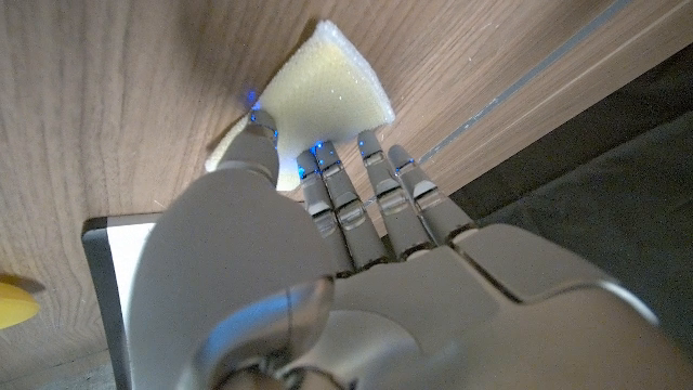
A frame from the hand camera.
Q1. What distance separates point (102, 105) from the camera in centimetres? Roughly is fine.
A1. 10 centimetres

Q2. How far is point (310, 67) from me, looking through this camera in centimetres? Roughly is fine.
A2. 11 centimetres

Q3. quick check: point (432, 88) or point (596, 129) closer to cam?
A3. point (432, 88)

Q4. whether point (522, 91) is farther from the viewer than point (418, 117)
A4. yes

